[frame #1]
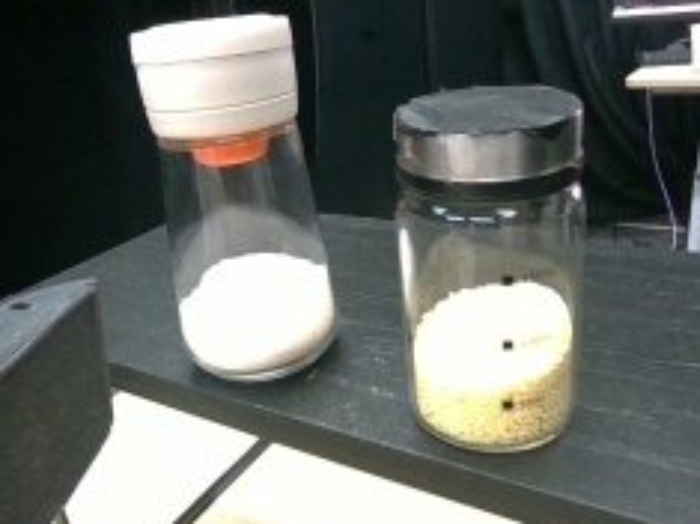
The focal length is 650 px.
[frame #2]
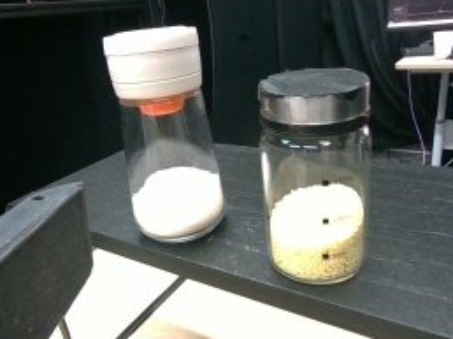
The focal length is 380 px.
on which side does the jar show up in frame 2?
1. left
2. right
2
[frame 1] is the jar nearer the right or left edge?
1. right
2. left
1
